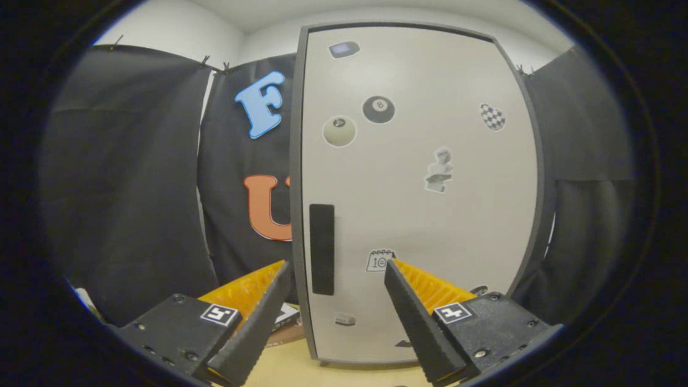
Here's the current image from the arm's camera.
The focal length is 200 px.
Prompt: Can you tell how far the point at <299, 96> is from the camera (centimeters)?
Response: 26.5 centimeters

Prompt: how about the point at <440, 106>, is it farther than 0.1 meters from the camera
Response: Yes

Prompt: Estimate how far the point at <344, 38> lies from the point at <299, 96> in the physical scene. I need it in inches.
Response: 5.9 inches

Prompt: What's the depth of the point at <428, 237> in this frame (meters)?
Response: 0.248 meters

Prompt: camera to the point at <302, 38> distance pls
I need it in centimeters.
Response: 25.7 centimeters

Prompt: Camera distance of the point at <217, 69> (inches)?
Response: 31.8 inches

